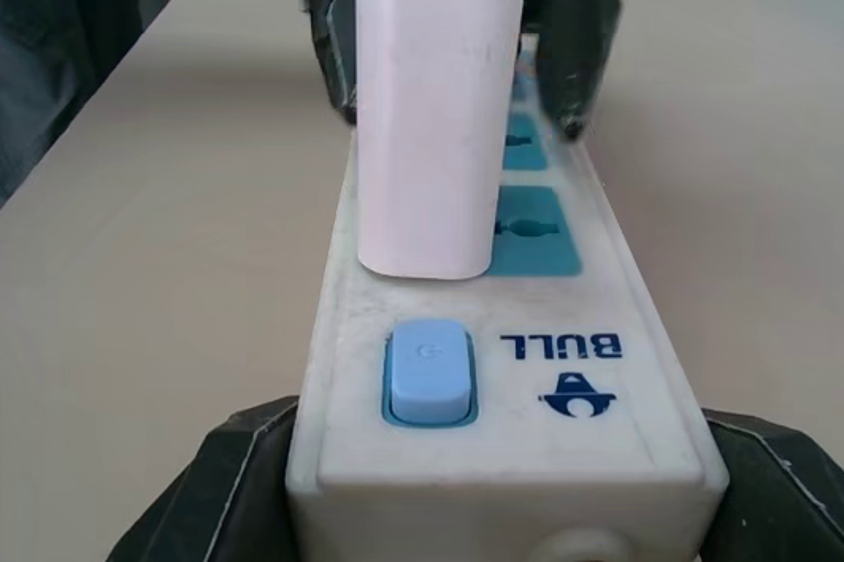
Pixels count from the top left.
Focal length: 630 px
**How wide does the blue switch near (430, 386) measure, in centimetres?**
1.1 centimetres.

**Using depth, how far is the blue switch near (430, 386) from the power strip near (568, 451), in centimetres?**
2.0 centimetres.

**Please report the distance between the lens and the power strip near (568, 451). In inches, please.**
3.1 inches.

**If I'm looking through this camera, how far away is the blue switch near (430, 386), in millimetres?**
82 millimetres.

